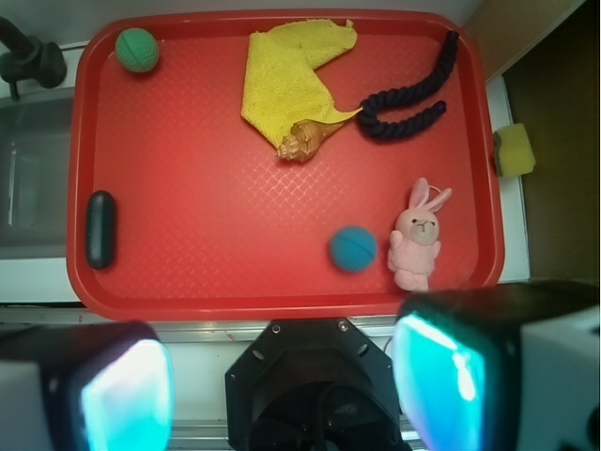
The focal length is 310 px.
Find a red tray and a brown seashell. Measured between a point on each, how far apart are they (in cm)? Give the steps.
Red tray: at (216, 215), depth ≈ 30.6 cm
Brown seashell: at (306, 141), depth ≈ 29.7 cm
Offset across the image ≈ 11.3 cm
Depth offset = 30.6 - 29.7 = 0.9 cm
Straight-line distance = sqrt(offset across the image^2 + depth offset^2) = sqrt(11.3^2 + 0.9^2) = 11.3 cm
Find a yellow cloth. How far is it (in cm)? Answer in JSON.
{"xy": [286, 79], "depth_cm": 30.7}
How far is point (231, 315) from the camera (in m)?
0.285
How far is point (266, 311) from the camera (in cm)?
28.4
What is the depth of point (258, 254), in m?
0.303
